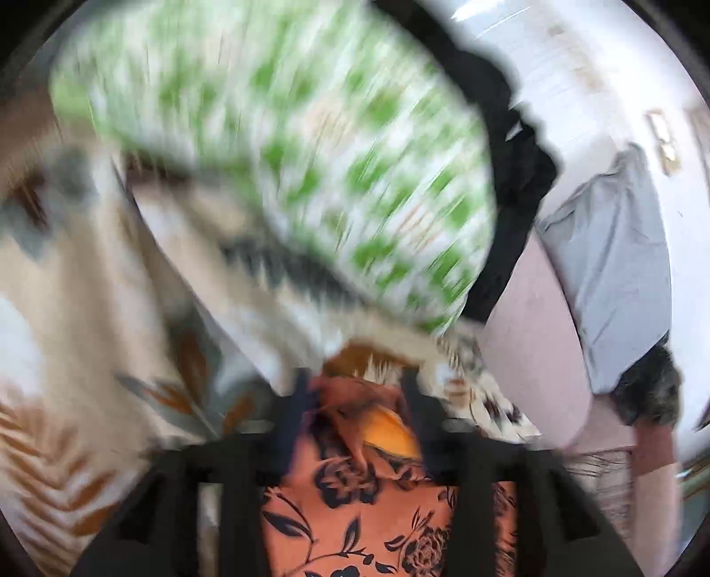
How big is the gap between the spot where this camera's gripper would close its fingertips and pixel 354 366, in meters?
0.14

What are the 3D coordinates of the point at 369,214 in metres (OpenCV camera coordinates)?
(0.012, -0.071, 0.204)

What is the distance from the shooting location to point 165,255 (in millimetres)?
168

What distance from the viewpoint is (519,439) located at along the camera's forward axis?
1.575ft

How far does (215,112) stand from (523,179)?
1.262ft

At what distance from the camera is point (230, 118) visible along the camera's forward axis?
0.14m

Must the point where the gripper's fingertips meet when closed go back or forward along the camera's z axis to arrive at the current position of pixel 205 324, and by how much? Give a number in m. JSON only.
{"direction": "forward", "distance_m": 0.049}

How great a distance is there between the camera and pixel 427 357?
1.171 ft

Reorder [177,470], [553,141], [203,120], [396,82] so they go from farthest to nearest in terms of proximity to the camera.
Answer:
[553,141]
[396,82]
[203,120]
[177,470]

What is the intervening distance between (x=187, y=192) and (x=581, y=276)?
26.72 inches

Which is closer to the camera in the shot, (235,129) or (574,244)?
(235,129)

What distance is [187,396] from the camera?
0.15 meters

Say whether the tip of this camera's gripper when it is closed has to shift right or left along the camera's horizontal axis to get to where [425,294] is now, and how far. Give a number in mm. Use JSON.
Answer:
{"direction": "right", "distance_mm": 68}

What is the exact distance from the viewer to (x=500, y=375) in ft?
1.53

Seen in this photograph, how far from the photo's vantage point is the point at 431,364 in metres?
0.36

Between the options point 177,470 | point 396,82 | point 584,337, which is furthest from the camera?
point 584,337

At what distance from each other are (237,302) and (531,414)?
66.0 centimetres

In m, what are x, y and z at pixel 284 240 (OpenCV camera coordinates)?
(-0.066, -0.062, 0.246)

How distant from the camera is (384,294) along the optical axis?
25.8 centimetres

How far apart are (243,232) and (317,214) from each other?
74 mm

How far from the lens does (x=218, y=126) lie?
14.7 cm

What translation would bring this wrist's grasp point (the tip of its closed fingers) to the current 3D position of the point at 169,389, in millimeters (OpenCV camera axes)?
(-123, 21, 14)

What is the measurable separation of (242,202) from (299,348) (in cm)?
14.9

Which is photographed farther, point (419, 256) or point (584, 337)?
point (584, 337)

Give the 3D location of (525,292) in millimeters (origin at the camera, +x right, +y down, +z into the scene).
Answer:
(293, -22, 399)

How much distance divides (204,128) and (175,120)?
0.03 m
